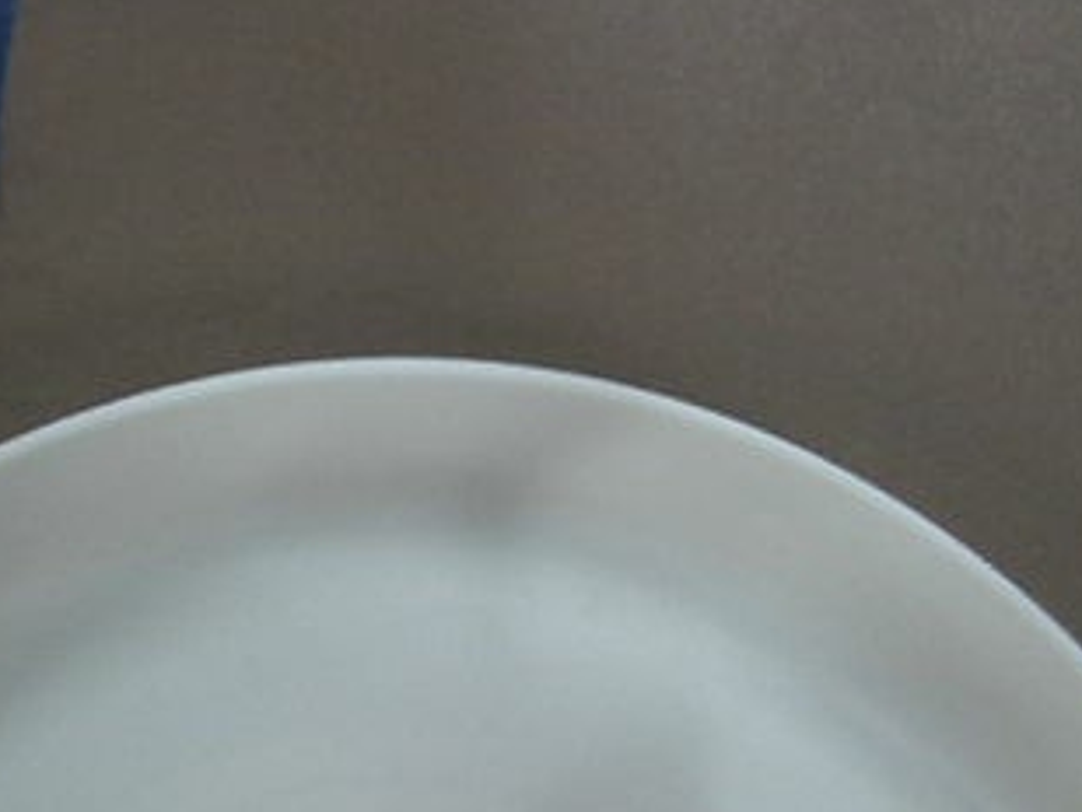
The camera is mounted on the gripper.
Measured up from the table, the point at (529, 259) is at 0.00 m.
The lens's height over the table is 0.18 m.
